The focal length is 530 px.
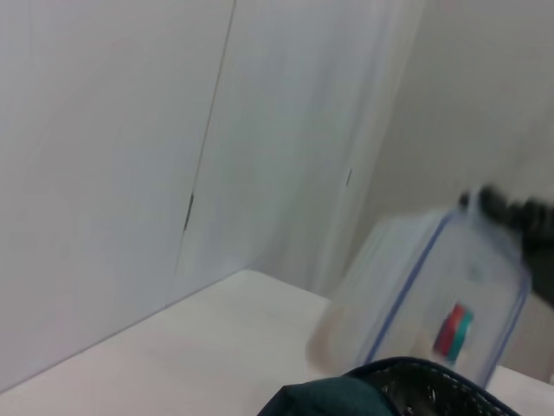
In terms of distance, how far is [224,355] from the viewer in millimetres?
577

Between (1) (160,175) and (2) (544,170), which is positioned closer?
(1) (160,175)

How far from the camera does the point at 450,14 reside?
4.921ft

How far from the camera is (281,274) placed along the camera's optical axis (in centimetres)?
105.8

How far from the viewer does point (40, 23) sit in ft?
1.086

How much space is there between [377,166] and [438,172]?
177mm

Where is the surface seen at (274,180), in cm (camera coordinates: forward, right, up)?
(82.1, 0.5, 4.7)

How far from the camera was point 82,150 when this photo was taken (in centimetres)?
40.4

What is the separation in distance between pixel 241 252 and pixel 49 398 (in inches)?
15.68

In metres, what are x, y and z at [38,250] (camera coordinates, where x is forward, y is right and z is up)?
(0.397, -0.174, -0.030)

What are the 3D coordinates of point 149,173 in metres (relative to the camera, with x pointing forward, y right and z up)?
(0.496, -0.115, 0.035)

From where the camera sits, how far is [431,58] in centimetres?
153.2

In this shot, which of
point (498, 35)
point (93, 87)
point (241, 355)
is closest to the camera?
point (93, 87)

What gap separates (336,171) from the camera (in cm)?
116.1

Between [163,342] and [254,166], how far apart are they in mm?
274

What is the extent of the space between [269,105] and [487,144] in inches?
40.65

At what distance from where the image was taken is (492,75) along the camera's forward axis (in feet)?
4.901

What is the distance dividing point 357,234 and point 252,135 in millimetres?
1048

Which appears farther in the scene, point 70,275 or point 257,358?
point 257,358

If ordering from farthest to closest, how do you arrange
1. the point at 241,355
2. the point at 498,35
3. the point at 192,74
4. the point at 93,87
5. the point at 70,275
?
the point at 498,35
the point at 241,355
the point at 192,74
the point at 70,275
the point at 93,87

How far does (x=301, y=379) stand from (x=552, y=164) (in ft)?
3.994

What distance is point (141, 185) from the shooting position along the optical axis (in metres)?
0.492
